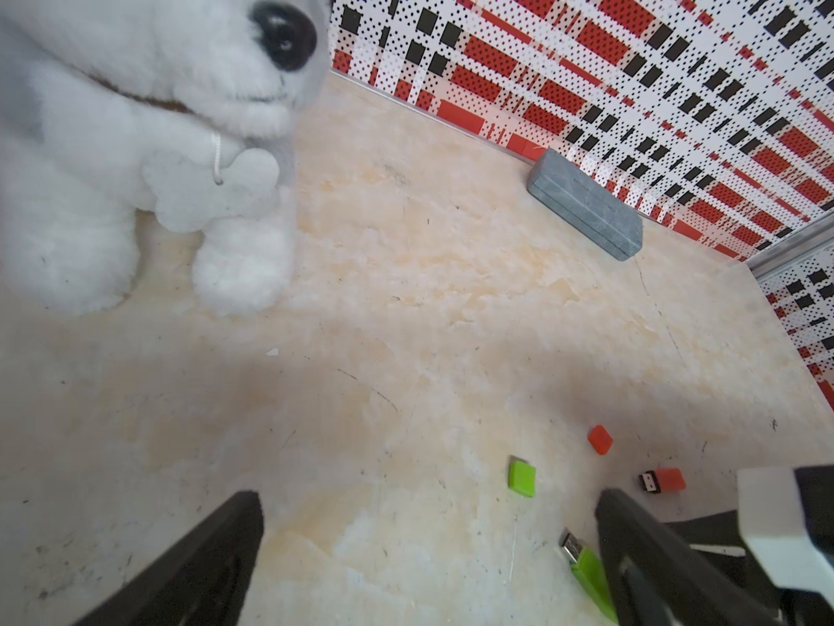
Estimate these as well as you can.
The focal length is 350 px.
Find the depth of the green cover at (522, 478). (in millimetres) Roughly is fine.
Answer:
247
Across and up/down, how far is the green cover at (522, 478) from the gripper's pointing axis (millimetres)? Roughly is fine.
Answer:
right by 67, down by 122
